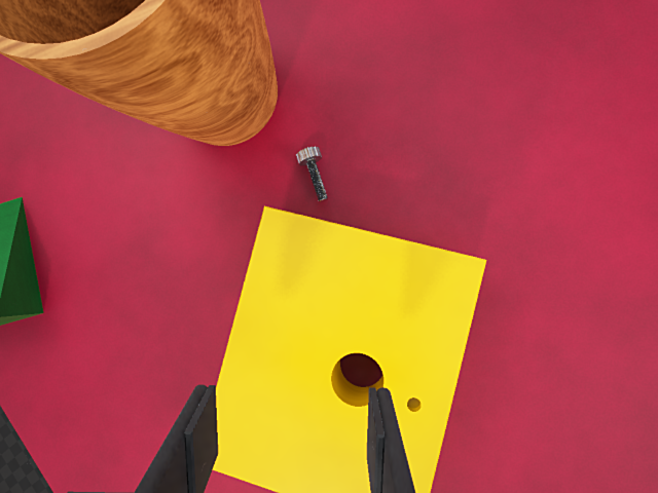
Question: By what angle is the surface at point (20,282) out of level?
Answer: 90°

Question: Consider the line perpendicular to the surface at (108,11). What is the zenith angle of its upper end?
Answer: 83°

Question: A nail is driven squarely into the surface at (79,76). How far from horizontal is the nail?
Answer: 2°

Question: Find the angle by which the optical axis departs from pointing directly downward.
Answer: 9°

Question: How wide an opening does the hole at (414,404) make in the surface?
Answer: 0.006 m

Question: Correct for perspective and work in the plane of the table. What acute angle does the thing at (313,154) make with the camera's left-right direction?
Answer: 72°

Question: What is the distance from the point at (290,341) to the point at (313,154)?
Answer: 0.088 m

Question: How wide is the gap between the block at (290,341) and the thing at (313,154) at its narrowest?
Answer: 0.011 m

